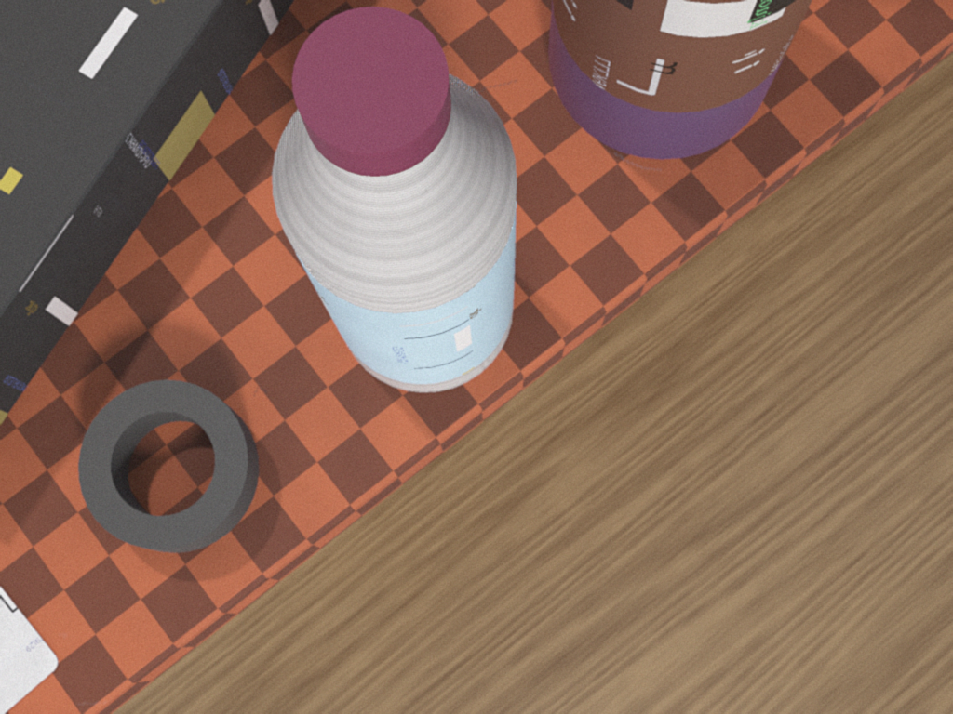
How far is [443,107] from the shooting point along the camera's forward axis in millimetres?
248

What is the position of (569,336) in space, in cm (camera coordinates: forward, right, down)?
(42.2, 3.0, -0.7)

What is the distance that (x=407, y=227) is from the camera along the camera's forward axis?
278 mm

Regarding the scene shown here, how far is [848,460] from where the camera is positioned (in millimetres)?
1137

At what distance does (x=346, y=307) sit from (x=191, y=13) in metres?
0.131

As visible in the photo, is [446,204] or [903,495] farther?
[903,495]

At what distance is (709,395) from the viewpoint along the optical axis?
1152mm

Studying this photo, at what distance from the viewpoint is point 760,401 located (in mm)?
1150

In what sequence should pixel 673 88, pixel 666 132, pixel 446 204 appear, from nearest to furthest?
1. pixel 446 204
2. pixel 673 88
3. pixel 666 132

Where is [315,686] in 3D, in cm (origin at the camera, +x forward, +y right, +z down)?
(110.7, -13.7, 28.1)

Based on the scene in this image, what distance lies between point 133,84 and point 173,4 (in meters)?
0.028

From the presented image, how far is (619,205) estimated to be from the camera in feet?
1.411

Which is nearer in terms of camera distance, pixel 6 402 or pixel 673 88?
pixel 673 88

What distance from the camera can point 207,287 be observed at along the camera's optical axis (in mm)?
427

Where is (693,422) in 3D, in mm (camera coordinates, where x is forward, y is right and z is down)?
(1147, 191, 58)

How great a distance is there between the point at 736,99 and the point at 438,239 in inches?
5.92

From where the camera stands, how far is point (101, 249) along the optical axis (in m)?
0.416

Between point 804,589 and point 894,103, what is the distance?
456mm

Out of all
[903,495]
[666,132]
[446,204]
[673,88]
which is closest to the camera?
[446,204]

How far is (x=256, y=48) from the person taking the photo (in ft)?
1.443

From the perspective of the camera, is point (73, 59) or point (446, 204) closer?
point (446, 204)

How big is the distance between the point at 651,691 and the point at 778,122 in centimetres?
75.9

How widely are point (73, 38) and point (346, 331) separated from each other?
5.09 inches
